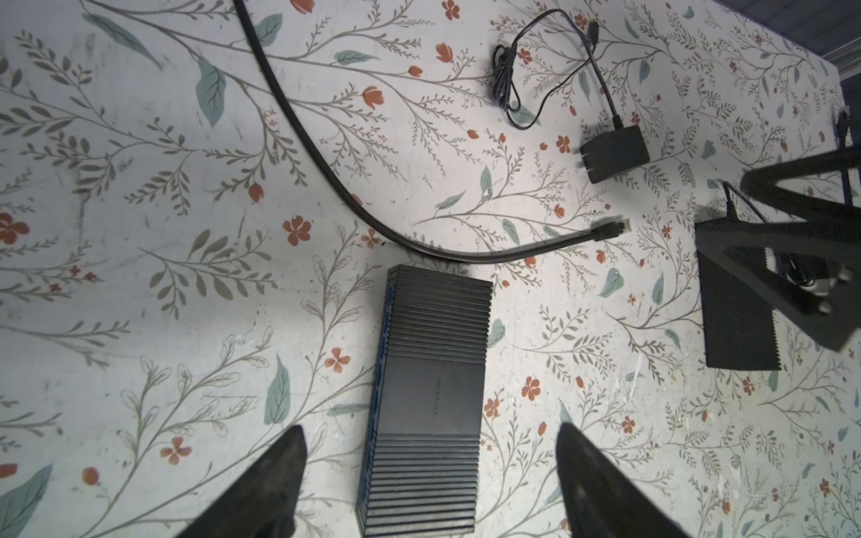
Q1. Across the image, toward the ribbed black box at pixel (419, 462), which way does the small cube adapter at pixel (614, 152) need to go? Left or right?
A) left
B) right
A1. A

Q2. The small cube adapter at pixel (614, 152) stays put; to reach it, must the ribbed black box at pixel (419, 462) move farther from the camera or closer to it?
A) farther
B) closer
A2. A

Q3. In the image, is the small cube adapter at pixel (614, 152) down or up with respect to the ribbed black box at pixel (419, 462)?
A) down
B) up
A3. B

